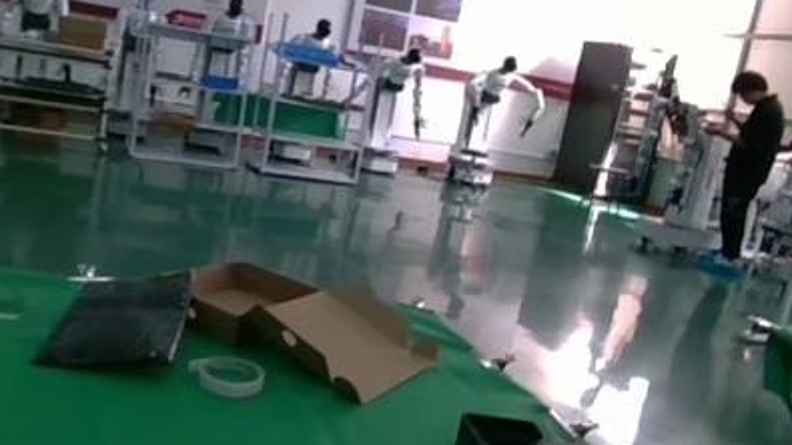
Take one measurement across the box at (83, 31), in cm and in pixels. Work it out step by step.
Physical size ~ 42.2 cm
Edges: (60, 28), (107, 36)
Apparent size = sqrt((107 - 60)**2 + (36 - 28)**2) = 48 px
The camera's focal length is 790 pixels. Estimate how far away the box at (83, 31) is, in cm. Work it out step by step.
Depth = focal length * physical size / apparent size = 790 * 42.2 / 48 = 694.5 cm
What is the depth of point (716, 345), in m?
4.313
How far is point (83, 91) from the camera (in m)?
6.835
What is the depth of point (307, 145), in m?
7.510
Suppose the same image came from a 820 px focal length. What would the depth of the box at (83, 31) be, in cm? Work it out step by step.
Depth = focal length * physical size / apparent size = 820 * 42.2 / 48 = 720.9 cm
